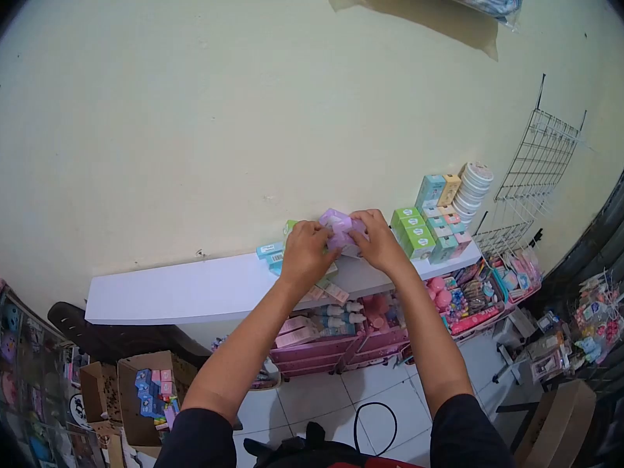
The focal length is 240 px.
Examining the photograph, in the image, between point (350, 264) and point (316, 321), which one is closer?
point (350, 264)

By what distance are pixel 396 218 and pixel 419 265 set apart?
0.129m

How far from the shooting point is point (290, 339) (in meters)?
0.601

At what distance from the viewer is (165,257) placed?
553 mm

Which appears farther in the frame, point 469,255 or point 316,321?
point 316,321

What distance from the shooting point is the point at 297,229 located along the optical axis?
46.7cm

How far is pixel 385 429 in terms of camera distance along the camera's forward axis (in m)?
1.202

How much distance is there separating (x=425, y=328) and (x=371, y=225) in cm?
21.3

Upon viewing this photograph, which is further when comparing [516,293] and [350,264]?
[516,293]

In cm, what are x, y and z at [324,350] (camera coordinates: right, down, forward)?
(5.5, 52.8, 99.9)

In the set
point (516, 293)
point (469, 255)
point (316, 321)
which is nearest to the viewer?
point (469, 255)

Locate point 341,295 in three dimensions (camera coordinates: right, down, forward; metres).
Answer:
(0.062, 0.129, 0.486)

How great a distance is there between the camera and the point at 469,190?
0.485 meters

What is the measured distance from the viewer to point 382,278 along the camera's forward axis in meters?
0.532

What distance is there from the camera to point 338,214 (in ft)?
1.711

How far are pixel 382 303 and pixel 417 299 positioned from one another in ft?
1.085

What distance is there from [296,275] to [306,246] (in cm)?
5.9

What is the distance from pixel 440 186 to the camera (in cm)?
50.0

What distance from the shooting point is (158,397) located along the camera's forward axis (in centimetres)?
70.6

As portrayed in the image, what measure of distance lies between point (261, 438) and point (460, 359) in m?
1.278

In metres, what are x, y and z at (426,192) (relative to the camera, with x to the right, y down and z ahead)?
(0.265, -0.096, 0.507)

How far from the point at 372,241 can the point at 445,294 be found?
434 mm

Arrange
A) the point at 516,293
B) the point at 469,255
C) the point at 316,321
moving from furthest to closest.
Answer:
the point at 516,293
the point at 316,321
the point at 469,255
